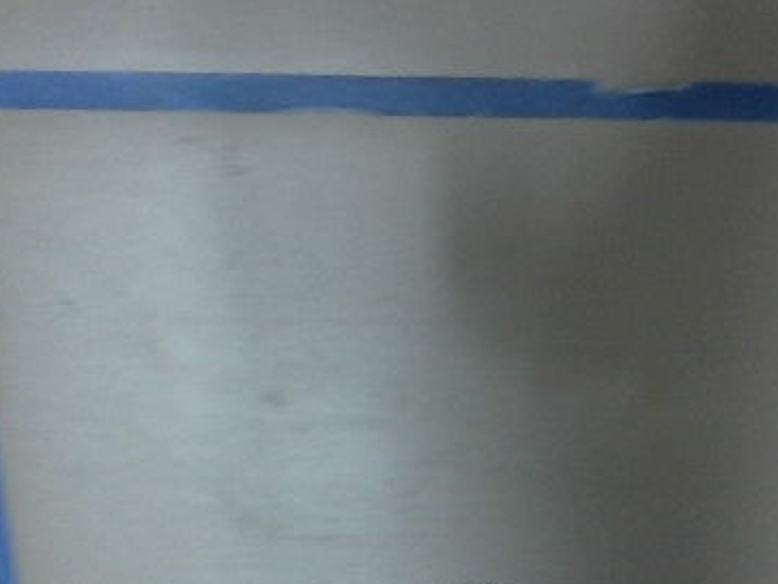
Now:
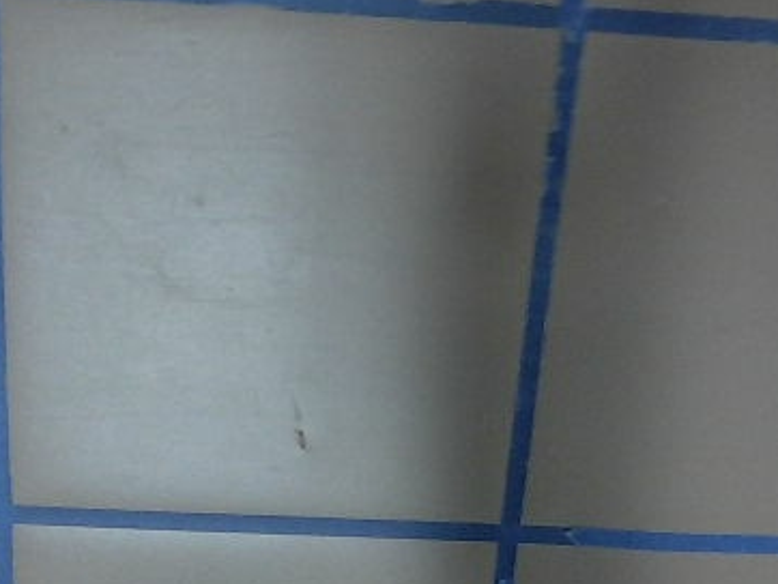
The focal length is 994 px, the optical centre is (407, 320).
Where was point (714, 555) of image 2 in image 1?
out of view
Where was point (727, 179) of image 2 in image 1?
out of view
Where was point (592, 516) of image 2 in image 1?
out of view
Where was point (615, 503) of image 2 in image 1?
out of view
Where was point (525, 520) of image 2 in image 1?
out of view
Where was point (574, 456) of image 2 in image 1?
out of view
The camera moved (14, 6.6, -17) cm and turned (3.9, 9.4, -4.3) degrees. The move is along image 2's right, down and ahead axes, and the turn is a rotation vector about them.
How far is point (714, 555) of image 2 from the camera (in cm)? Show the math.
Same point in image 1: out of view, so can't triangulate
Depth by eye ≈ 49.9 cm
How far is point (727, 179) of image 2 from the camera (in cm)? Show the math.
Same point in image 1: out of view, so can't triangulate
Depth by eye ≈ 44.7 cm
